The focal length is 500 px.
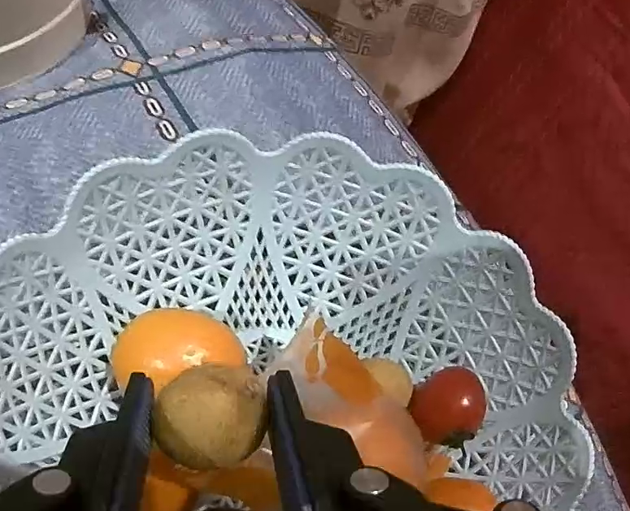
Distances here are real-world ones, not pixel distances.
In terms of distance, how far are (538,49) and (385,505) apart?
0.940m

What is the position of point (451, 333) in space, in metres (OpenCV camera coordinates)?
(0.056, 0.031, 0.197)

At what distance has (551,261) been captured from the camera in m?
0.918

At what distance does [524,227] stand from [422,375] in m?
0.851

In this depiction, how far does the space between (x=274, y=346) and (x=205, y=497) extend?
69mm

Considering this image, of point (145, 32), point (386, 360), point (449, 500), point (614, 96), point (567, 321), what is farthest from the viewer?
point (567, 321)

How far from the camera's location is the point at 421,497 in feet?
0.257

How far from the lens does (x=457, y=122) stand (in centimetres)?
100.6

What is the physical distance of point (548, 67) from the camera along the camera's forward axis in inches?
31.82

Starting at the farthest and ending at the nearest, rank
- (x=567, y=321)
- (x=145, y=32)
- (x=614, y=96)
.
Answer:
1. (x=567, y=321)
2. (x=614, y=96)
3. (x=145, y=32)

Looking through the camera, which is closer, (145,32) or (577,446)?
(577,446)

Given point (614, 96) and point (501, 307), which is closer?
point (501, 307)

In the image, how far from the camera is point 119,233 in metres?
0.162

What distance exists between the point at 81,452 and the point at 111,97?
0.644 feet

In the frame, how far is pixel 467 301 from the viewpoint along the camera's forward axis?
0.194m

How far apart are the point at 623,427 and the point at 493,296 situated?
91.2 centimetres

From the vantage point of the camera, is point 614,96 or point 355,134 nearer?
point 355,134

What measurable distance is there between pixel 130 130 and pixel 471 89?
2.892 feet

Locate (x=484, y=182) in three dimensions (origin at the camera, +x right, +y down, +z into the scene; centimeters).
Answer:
(36.0, -14.9, 100.1)

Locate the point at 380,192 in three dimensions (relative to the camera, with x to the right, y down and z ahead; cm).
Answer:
(2.6, -2.4, 19.0)

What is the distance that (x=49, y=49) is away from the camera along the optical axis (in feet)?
0.734

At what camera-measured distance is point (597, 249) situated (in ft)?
2.707

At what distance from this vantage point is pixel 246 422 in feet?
0.360
